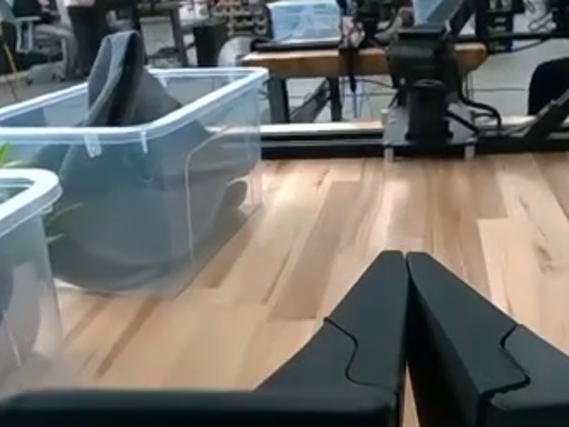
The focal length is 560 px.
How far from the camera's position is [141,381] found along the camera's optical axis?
15.26 inches

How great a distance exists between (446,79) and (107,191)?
0.46 meters

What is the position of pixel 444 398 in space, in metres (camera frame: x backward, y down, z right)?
(-0.077, 0.026, 0.023)

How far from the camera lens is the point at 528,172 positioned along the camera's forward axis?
25.27 inches

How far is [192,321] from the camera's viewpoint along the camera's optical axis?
1.464 feet

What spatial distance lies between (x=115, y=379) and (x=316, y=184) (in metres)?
0.36

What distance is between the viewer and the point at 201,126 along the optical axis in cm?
47.2

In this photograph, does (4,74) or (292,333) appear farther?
(4,74)

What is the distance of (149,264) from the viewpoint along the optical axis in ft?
1.58

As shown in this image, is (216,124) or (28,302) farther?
(216,124)

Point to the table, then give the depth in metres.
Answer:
[530, 249], 0.474 metres

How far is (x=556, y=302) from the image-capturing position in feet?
1.30

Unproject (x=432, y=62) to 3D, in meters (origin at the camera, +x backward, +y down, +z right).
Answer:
(-0.675, -0.190, 0.187)

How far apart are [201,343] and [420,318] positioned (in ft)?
1.15

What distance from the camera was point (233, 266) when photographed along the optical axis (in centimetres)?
52.1

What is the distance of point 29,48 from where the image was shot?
502.0 cm

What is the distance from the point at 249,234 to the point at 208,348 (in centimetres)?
18.8

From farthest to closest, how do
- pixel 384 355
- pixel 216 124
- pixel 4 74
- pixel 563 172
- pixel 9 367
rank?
pixel 4 74 > pixel 563 172 > pixel 216 124 > pixel 9 367 > pixel 384 355
